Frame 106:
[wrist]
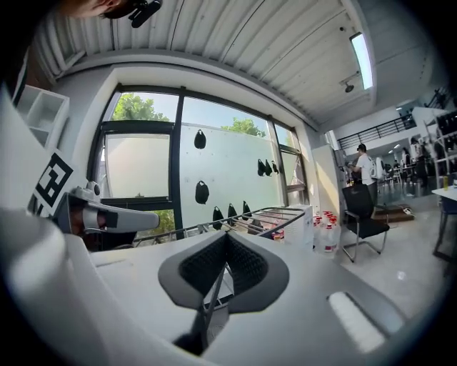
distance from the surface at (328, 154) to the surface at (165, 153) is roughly 2.77 m
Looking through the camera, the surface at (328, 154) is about 1.69 m away.
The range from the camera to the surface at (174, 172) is 0.98 m.
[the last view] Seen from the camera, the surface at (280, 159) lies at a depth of 1.78 m.
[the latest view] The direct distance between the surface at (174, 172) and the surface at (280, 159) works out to 1.66 m.
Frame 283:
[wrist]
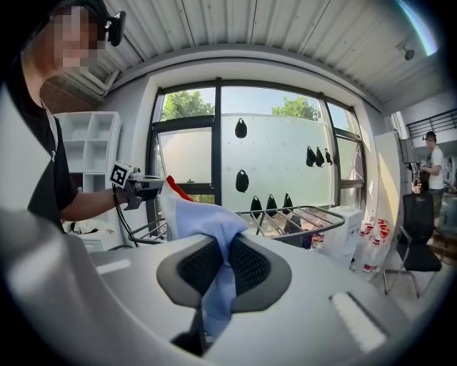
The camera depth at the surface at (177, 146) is 1.32 m.
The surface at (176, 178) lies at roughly 1.34 m from the camera.
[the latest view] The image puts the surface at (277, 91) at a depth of 1.25 m.
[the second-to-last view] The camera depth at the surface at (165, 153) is 1.08 m.
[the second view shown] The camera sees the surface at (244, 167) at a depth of 1.24 m.
